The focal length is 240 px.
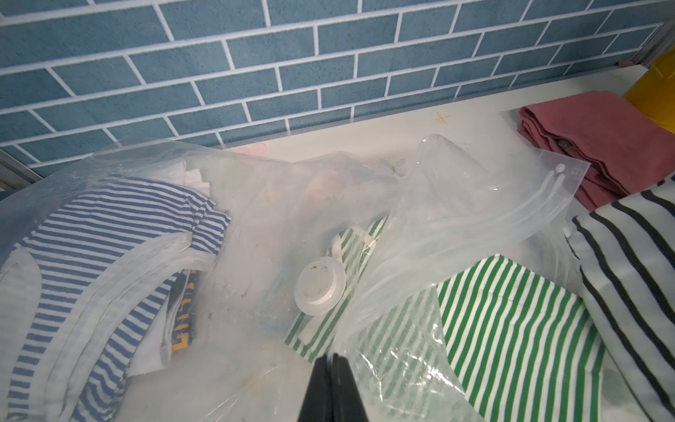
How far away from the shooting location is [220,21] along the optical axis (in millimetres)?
288

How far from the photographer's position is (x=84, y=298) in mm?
244

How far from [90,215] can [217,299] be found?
0.640ft

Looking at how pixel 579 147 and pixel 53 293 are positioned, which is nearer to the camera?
pixel 53 293

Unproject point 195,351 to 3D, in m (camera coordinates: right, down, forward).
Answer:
(-0.139, 0.132, 0.245)

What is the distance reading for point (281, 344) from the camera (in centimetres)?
24.4

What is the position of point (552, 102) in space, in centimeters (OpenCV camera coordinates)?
(34.9, -16.8, 37.0)

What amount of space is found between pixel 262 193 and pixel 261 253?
0.287 ft

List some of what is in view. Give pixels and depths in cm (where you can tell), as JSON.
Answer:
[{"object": "maroon cloth", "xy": [603, 146], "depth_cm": 32.5}, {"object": "clear vacuum bag", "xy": [456, 204]}, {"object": "green-striped garment", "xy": [511, 310], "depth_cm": 22.8}, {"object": "blue-striped garment", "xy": [90, 238], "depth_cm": 27.8}]

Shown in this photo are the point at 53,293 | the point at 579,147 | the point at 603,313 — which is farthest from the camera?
the point at 579,147

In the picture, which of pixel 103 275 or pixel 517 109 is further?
pixel 517 109

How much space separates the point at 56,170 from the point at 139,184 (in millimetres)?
199

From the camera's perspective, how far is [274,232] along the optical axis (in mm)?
308

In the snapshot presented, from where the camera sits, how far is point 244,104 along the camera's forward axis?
376 millimetres

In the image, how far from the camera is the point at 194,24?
0.283 meters

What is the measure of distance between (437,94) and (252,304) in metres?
0.466

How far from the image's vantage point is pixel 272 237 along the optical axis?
30.4 cm

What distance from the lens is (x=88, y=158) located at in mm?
360
